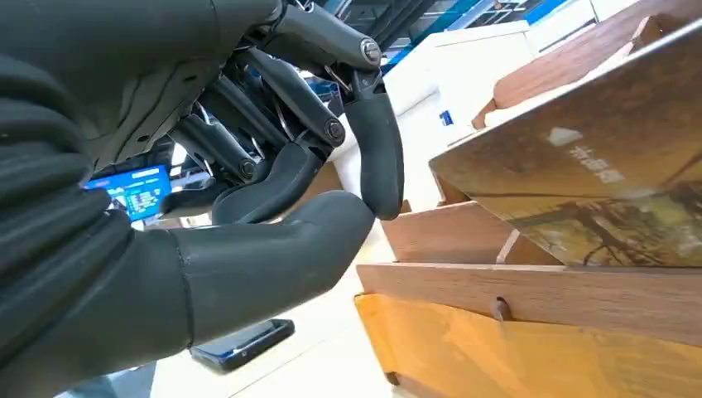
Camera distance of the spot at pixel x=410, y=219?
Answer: Close to 178 mm.
